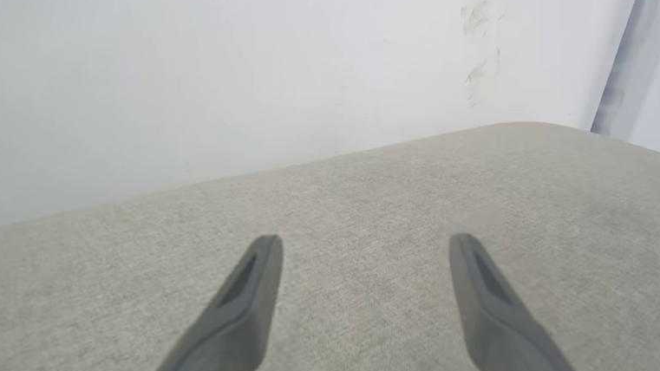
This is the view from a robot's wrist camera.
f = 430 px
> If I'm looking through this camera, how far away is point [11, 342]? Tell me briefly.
Looks like 16 centimetres.
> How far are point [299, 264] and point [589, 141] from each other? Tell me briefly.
Close to 40 centimetres.
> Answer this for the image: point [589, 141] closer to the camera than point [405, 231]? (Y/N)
N.
